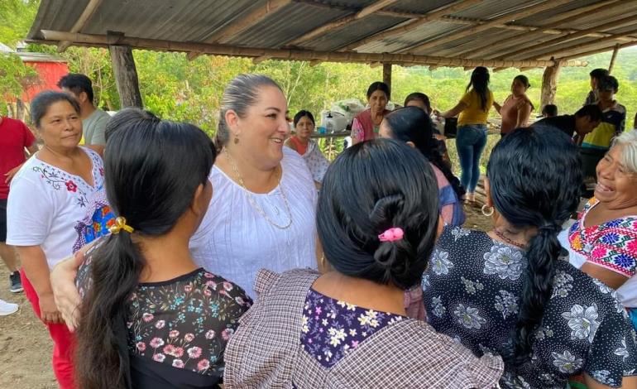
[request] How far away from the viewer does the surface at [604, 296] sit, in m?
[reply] Around 1.138m.
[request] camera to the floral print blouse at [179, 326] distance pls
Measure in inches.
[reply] Close to 44.8in.
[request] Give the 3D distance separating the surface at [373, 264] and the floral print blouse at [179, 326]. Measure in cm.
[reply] Looks like 45.0cm.
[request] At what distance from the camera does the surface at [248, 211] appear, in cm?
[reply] Maybe 162.7cm.
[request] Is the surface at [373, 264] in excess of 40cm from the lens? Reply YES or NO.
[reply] YES
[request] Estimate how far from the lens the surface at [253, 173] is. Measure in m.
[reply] It's about 1.696m away.
